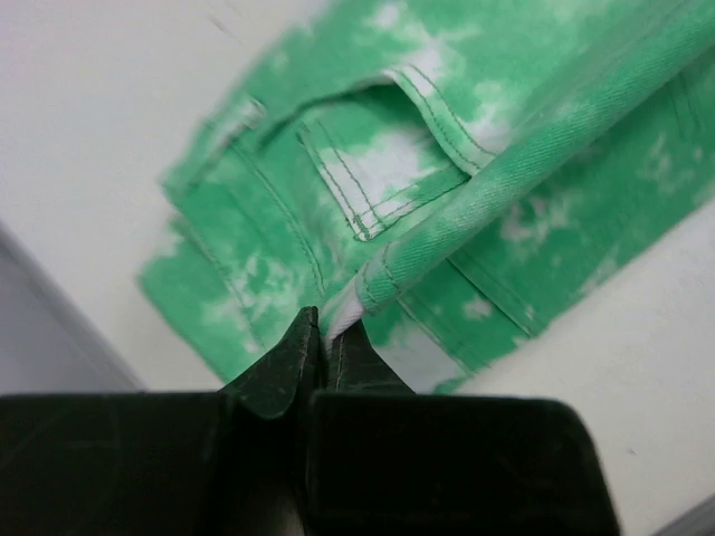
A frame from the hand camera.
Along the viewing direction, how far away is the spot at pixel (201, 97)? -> 0.273 metres
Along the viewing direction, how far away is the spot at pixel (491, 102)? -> 0.219 metres
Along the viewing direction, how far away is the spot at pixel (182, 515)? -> 0.031 metres
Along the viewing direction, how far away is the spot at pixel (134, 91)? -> 0.281 metres
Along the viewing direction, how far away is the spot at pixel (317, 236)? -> 0.240 metres
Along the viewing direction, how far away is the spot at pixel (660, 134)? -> 0.217 metres
